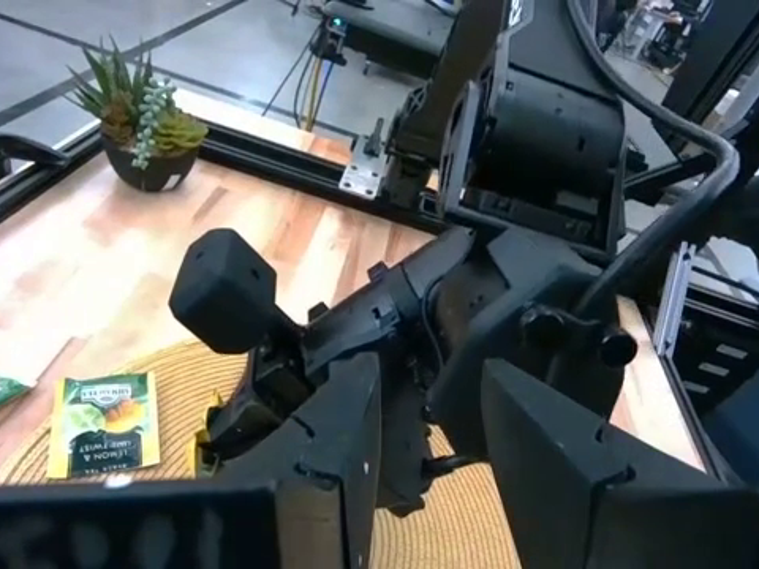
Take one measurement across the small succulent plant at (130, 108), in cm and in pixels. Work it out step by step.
Physical span ≈ 8.1 cm
Edges: (103, 134), (159, 81)
Span in pixels = sqrt((159 - 103)^2 + (134 - 81)^2) = 77 px
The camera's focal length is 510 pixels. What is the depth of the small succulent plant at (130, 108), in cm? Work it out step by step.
Distance from the camera = focal length * physical span / span in pixels = 510 * 8.1 / 77 = 53.6 cm
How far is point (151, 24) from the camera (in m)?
3.188
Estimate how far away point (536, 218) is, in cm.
21.4
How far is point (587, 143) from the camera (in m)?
0.216
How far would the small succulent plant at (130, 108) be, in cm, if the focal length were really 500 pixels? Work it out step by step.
Distance from the camera = focal length * physical span / span in pixels = 500 * 8.1 / 77 = 52.6 cm
